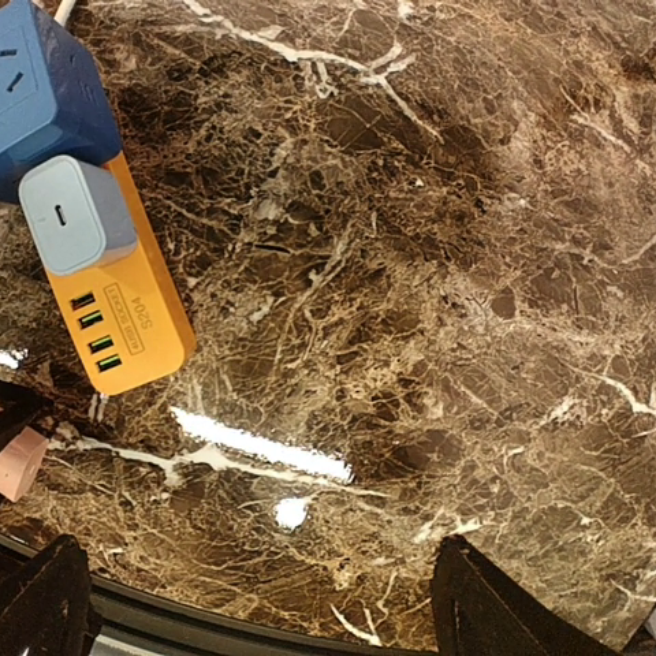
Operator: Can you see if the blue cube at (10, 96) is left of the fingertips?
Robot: yes
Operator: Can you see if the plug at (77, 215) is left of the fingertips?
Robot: yes
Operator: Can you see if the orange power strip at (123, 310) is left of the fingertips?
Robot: yes
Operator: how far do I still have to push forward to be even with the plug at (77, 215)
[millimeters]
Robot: about 96 mm
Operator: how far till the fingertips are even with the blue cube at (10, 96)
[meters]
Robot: about 0.090 m
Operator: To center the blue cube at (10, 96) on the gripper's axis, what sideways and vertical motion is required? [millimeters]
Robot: left by 87 mm and up by 102 mm
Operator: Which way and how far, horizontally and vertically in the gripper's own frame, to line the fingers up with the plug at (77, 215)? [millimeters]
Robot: left by 66 mm and up by 57 mm
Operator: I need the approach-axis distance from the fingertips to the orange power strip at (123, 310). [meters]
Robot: about 0.125 m
